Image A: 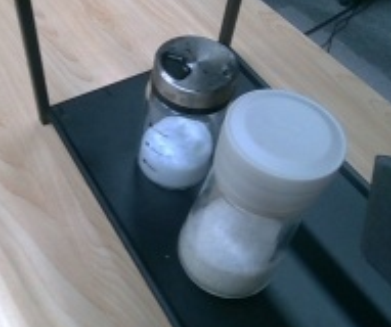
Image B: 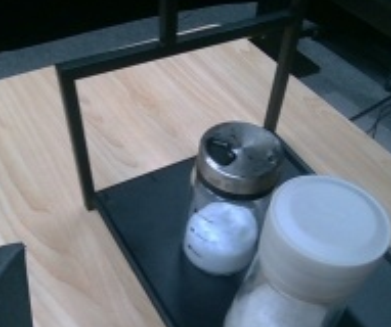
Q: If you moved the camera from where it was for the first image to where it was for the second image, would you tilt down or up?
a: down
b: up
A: b: up
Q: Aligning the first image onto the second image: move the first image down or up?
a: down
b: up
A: a: down
